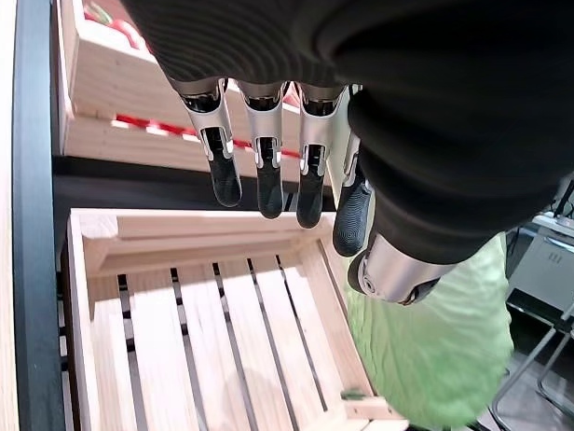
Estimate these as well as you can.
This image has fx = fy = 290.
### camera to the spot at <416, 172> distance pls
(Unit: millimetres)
It's about 61 mm away.

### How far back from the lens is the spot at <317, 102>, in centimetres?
12.7 cm.

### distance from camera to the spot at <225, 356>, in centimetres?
About 47.3 cm from the camera.

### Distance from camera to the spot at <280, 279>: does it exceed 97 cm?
No

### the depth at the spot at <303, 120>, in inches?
It's about 5.6 in away.

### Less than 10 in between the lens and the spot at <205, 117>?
Yes

